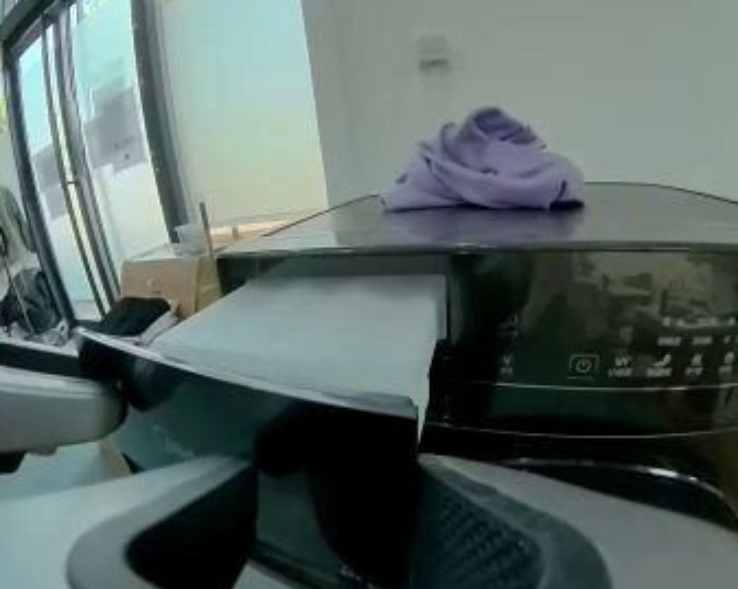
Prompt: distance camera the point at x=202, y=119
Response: Roughly 131.4 cm.

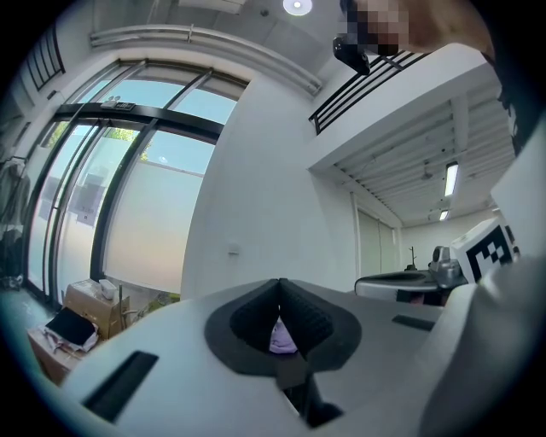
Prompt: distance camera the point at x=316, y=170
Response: Roughly 172.7 cm.

